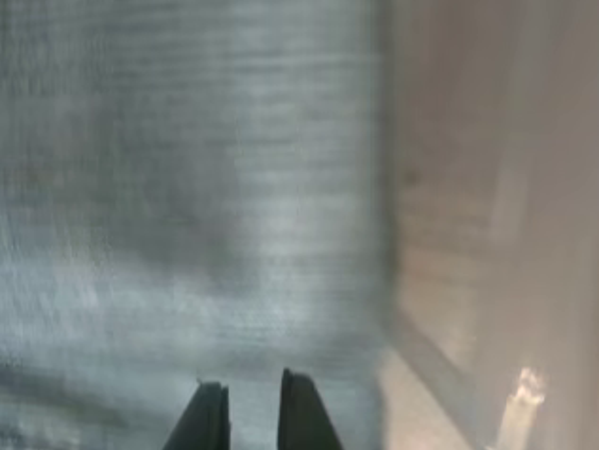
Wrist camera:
How far from the camera would you say the point at (x=592, y=322) is?
[A] 0.37 m
[B] 0.21 m
B
what depth is the point at (x=441, y=377) at
[A] 0.41 m
[B] 0.21 m
B
does the point at (x=545, y=205) exceed 0.15 m in distance from the camera
[A] No
[B] Yes
B
Tell me how far into the scene the point at (x=513, y=207) sits, measured from the camera.
[A] 0.19 m
[B] 0.33 m
[C] 0.92 m
[D] 0.55 m
A
